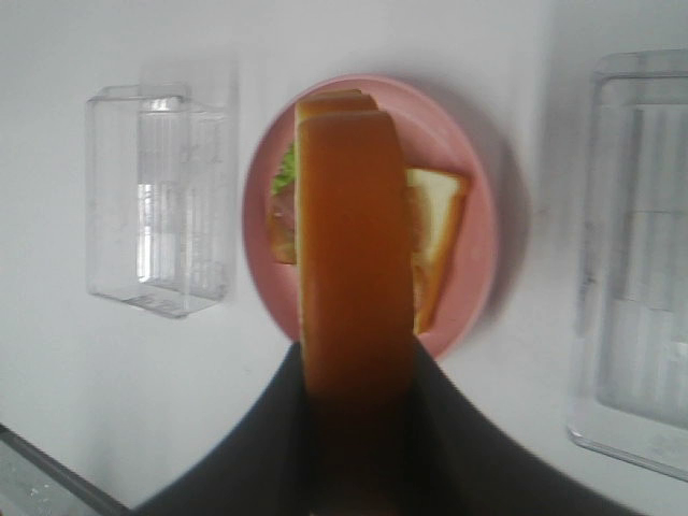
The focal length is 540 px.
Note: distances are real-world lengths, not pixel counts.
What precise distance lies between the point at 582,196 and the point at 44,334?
62.9 cm

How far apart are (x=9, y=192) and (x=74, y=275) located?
16.9 cm

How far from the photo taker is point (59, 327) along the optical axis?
642mm

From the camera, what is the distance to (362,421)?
0.298 ft

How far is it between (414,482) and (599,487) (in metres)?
0.291

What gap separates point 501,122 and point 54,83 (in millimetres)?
521

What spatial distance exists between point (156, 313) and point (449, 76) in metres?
0.307

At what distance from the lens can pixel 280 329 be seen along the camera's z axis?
0.410 meters

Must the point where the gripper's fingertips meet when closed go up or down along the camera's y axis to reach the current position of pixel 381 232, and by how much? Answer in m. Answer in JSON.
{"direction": "up", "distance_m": 0.032}

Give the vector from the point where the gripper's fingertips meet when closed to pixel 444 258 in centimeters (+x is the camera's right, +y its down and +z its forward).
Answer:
(6.5, -1.8, 22.8)

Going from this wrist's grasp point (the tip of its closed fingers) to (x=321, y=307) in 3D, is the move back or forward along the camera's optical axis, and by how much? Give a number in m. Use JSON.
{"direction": "back", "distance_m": 0.035}

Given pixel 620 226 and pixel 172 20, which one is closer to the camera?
pixel 620 226

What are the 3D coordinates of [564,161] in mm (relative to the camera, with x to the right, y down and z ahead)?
(132, -46, 324)

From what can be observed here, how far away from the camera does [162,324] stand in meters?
0.537

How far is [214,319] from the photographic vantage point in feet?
1.627

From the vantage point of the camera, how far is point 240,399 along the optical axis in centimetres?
48.2

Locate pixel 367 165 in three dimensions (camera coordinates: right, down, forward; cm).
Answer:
(0.4, -1.2, 8.7)

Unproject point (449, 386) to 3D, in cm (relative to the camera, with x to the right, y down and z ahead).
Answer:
(1.9, 2.6, 9.4)

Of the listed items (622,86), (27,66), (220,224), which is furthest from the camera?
(27,66)

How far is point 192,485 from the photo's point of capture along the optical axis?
6.8 cm

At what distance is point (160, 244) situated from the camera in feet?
1.742

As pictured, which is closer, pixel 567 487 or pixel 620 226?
pixel 567 487

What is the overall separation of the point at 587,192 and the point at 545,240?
0.037m

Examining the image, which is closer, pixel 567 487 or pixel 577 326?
pixel 567 487

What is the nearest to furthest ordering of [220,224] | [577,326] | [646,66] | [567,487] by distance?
[567,487] < [646,66] < [577,326] < [220,224]

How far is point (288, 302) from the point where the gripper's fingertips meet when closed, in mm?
309

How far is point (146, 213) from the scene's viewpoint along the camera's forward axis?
53.9cm
